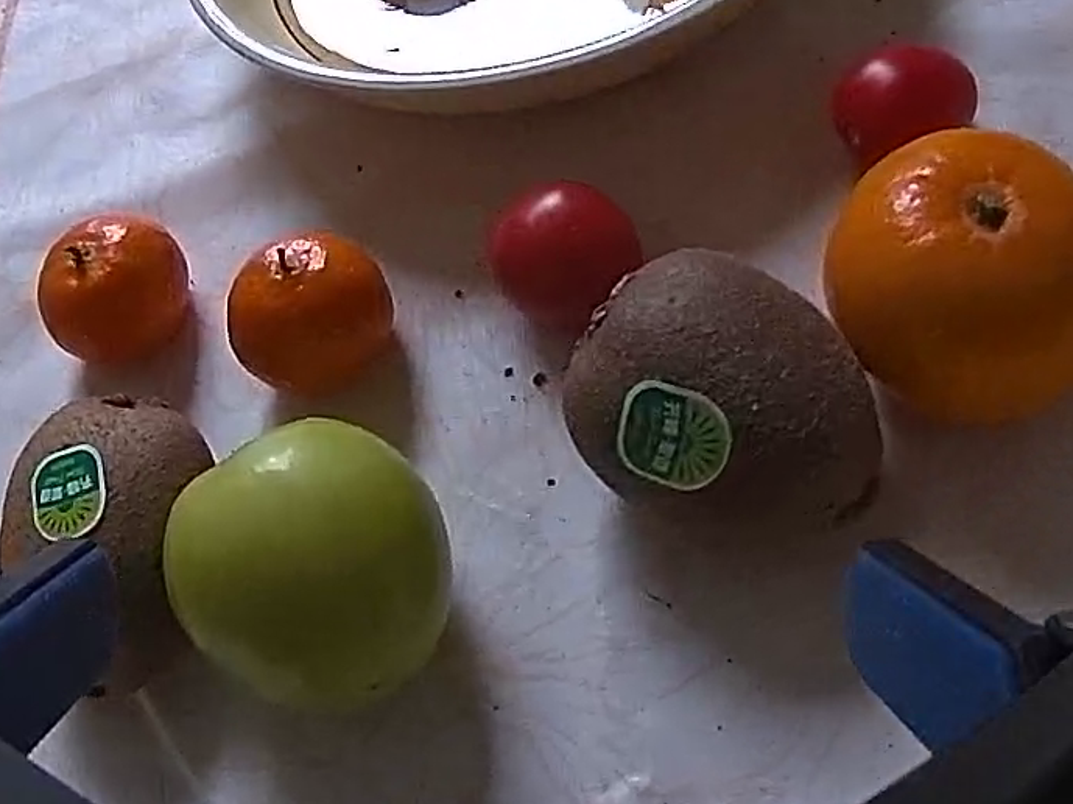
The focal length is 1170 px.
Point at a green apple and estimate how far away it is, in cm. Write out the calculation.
Pixel: (304, 558)
Opposite edges: (233, 451), (394, 687)
Size in pixels = √((394 - 233)² + (687 - 451)²) = 286 px
Actual size ≈ 5.3 cm
Depth = focal length · actual size / size in pixels = 1170 · 5.3 / 286 = 21.7 cm
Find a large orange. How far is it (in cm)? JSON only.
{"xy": [970, 256], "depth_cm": 19.5}
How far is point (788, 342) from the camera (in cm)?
20.3
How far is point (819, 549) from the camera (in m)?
0.22
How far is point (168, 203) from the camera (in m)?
0.32
